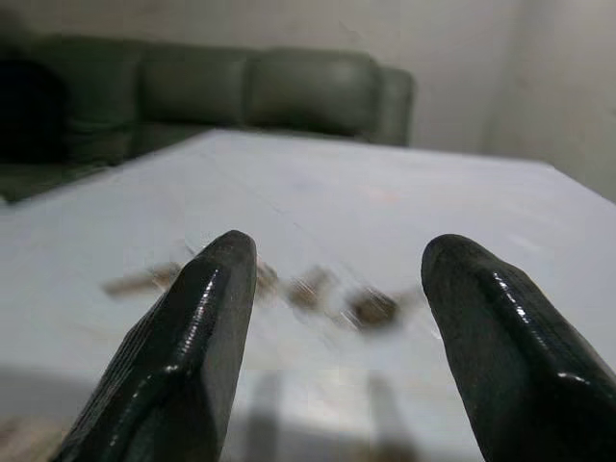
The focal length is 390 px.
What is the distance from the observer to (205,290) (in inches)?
2.71

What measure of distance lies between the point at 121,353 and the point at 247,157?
2.621 feet

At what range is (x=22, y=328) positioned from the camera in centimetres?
24.0

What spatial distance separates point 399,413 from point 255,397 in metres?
0.077

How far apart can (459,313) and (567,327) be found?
21 mm

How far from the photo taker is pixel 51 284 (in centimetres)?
28.4

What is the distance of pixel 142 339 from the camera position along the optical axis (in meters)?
0.061

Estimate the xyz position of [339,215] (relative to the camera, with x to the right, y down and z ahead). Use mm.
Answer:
(38, -13, 464)

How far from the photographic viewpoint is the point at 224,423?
0.072 m

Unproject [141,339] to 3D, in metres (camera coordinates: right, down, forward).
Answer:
(-0.026, 0.018, 0.061)

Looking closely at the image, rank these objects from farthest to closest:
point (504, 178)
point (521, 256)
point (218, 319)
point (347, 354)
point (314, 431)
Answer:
point (504, 178) > point (521, 256) > point (347, 354) > point (314, 431) > point (218, 319)

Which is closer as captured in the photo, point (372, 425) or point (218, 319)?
point (218, 319)

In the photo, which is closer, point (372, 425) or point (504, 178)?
point (372, 425)

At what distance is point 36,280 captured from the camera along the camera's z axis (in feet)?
0.944

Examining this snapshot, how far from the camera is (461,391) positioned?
0.263 feet

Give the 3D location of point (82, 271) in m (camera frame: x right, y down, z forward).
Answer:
(-0.176, 0.036, 0.303)

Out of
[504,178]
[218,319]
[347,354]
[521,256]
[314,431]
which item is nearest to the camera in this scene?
[218,319]

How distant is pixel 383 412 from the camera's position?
0.204 m

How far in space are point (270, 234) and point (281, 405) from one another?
0.704ft

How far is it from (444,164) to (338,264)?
61.1 centimetres

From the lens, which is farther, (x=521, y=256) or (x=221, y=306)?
(x=521, y=256)

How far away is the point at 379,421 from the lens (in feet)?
0.654

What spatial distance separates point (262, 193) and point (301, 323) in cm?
28.4
